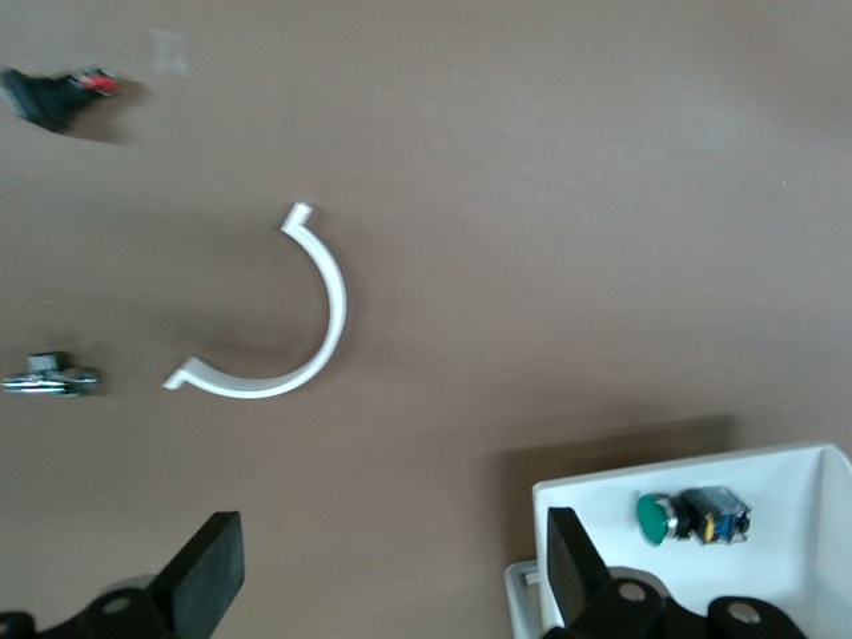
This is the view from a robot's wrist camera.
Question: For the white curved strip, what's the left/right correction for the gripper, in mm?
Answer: 187 mm left

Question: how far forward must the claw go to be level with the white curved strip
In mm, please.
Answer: 275 mm

